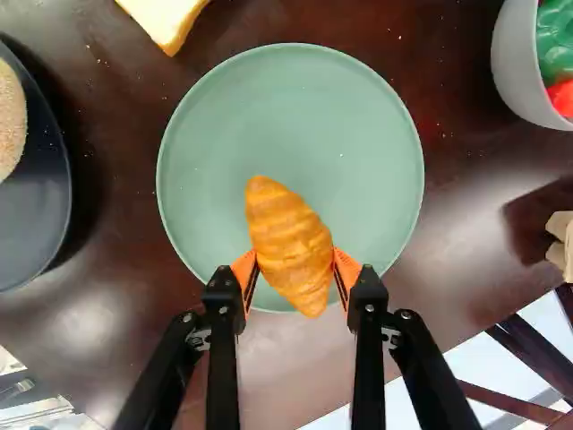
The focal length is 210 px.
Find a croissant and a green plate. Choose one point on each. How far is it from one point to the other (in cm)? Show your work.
Croissant: at (288, 242), depth ≈ 15.9 cm
Green plate: at (358, 134), depth ≈ 20.3 cm
Offset across the image ≈ 11.8 cm
Depth offset = 20.3 − 15.9 = 4.4 cm
Distance = √(offset across the image² + depth offset²) = √(11.8² + 4.4²) = 12.6 cm
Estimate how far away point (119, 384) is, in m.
0.260
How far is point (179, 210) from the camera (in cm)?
20.1
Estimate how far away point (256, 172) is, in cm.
20.3
